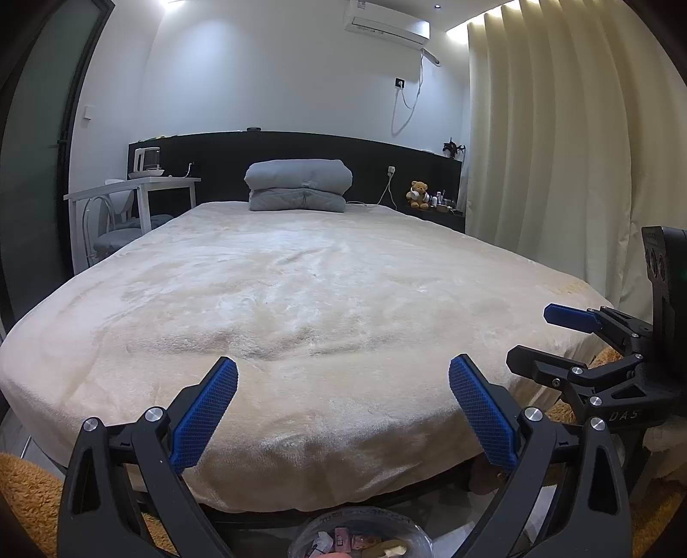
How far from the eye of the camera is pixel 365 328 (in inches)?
13.53

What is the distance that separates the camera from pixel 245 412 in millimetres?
213

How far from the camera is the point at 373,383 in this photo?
0.886 feet

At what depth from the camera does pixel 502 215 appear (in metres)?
1.732

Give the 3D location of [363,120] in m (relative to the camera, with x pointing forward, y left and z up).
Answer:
(1.959, -0.159, 1.432)

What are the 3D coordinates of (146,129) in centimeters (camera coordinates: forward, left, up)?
(143.7, 164.9, 130.8)

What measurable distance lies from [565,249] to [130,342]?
1.669 meters

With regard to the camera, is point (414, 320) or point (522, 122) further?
point (522, 122)

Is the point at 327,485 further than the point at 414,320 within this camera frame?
No

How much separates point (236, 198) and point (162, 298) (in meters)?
1.816

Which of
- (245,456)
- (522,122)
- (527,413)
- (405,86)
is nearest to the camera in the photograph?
(527,413)

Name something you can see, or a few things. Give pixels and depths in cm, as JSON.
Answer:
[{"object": "cream blanket", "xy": [301, 301], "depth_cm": 39.5}, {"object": "folded grey quilt", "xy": [299, 185], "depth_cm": 155.9}]

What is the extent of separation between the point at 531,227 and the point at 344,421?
1762 millimetres

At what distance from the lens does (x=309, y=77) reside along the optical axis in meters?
1.693

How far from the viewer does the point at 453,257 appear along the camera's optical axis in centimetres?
72.6

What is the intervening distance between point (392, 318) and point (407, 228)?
869 mm

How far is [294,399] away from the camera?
23.9 centimetres

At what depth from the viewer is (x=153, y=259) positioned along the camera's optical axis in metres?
0.502
